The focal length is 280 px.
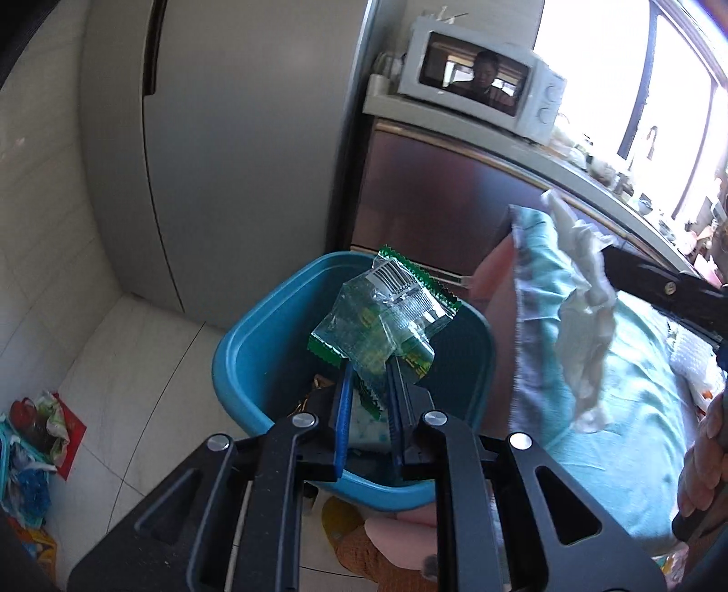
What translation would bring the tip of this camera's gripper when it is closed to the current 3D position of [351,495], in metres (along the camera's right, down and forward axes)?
(-0.009, 0.086, 0.005)

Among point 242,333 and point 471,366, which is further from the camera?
point 471,366

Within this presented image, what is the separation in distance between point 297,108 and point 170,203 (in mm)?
468

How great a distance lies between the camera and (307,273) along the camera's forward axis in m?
0.26

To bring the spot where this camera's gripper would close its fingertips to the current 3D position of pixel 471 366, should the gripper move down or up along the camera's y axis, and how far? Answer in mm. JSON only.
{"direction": "down", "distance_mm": 38}

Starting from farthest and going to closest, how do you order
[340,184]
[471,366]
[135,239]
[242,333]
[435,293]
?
[135,239], [340,184], [471,366], [242,333], [435,293]

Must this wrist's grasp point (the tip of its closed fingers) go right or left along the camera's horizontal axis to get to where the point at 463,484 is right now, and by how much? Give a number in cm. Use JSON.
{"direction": "right", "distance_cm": 2.2}

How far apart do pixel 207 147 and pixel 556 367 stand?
71.2cm

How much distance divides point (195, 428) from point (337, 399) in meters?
0.88

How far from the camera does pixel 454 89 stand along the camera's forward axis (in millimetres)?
576

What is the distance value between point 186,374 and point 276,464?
0.98 meters

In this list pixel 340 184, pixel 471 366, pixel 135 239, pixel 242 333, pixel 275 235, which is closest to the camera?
pixel 242 333

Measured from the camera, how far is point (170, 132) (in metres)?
0.47

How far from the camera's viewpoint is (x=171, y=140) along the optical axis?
1.592ft

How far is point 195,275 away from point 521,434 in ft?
3.09

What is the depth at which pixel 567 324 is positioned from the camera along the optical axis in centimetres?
14.4

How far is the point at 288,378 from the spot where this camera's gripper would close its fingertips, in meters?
0.20

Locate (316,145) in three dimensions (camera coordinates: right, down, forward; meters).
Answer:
(-0.095, -0.282, 0.477)

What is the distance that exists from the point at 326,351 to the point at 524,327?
173 mm

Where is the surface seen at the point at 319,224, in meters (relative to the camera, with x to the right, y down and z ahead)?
(-0.103, -0.151, 0.597)

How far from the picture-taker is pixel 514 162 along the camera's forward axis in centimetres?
50.7

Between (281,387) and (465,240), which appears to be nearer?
(281,387)

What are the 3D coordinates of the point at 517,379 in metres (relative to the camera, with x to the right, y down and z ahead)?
(0.109, 0.062, 0.174)

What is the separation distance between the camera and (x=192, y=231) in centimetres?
66.9

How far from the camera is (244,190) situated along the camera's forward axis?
56.4cm

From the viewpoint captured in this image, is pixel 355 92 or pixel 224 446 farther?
pixel 355 92

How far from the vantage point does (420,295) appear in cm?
13.5
